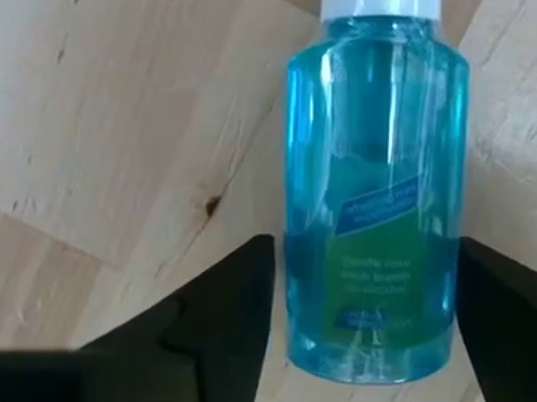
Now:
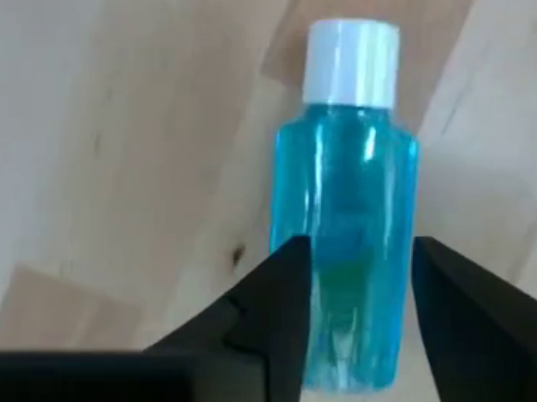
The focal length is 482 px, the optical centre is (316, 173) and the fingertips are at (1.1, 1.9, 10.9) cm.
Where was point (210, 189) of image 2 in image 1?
[182, 126]
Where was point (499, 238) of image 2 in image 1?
out of view
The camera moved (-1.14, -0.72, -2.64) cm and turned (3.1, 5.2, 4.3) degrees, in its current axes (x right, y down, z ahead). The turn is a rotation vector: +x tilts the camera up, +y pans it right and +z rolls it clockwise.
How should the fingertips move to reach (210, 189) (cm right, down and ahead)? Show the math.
In image 1: (182, 126)
Lens distortion: small
Without the rotation = (182, 126) rotated by (-3.1, -5.2, -4.3) degrees = (132, 163)
Disparity in x = 132 - 210 = -78 px
Pixels from centre = 132 - 316 = -184 px
Depth = (focal length · move right - pixels from centre · move ahead) / disparity = (482 · (-1.14) - (-184) · (-2.64)) / (-78) = (-549.48 - 485.76) / (-78) = -1035.24 / (-78) = 13.3 cm
Right of the camera = (x - centre x) · depth / focal length = (210 - 316) · 13.3 / 482 = -2.9 cm
Down from the camera = (y - centre y) · depth / focal length = (189 - 173) · 13.3 / 482 = 0.4 cm
Offset = (right, down, depth) - fingertips = (-2.9, 0.4, 13.3) - (1.1, 1.9, 10.9) = (-4.0, -1.5, 2.4) cm
Between the fingers? no
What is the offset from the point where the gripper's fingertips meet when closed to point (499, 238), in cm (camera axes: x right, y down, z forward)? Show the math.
In image 1: out of view, so can't triangulate
Depth ≈ 13.7 cm
Right of the camera = (x - centre x) · depth / focal length = (499 - 316) · 13.7 / 482 = 5.2 cm
Down from the camera = (y - centre y) · depth / focal length = (238 - 173) · 13.7 / 482 = 1.8 cm
Offset = (right, down, depth) - fingertips = (5.2, 1.8, 13.7) - (1.1, 1.9, 10.9) = (4.1, -0.1, 2.8) cm
Between the fingers? no
